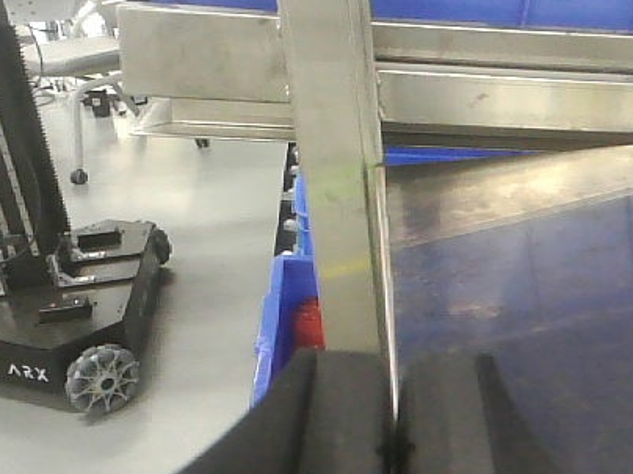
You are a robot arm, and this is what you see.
Which of the point at (x=561, y=11) or the point at (x=28, y=265) is the shorter distance from the camera? Answer: point at (x=561, y=11)
Which of the point at (x=2, y=405) or the point at (x=462, y=24) is the shorter distance from the camera? Answer: point at (x=462, y=24)
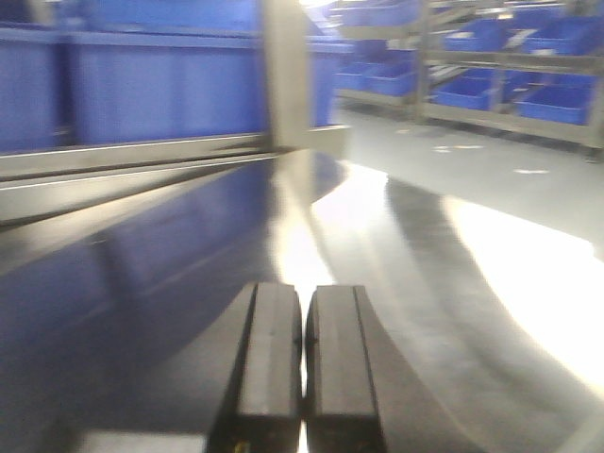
Which of the point at (x=31, y=75) or the point at (x=301, y=37) is the shorter distance from the camera? Answer: point at (x=31, y=75)
Which of the point at (x=176, y=78) or the point at (x=13, y=93) is the shorter distance from the camera? Answer: point at (x=13, y=93)
